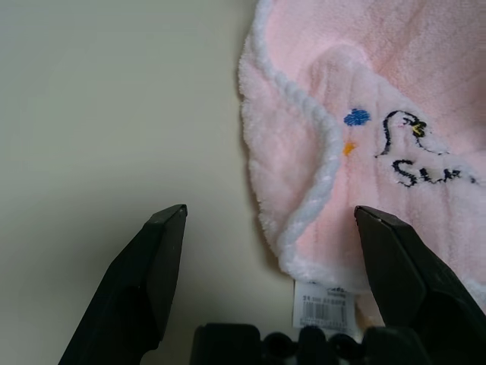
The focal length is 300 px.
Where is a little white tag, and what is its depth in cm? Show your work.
Pixel: (326, 308)
Opposite edges: (293, 306), (355, 313)
Apparent size = √((355 - 293)² + (313 - 306)²) = 62 px
Real size ≈ 2.5 cm
Distance = focal length · real size / apparent size = 300 · 2.5 / 62 = 12.1 cm
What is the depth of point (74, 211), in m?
0.116
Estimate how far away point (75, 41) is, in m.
0.158
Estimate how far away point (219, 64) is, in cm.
17.9
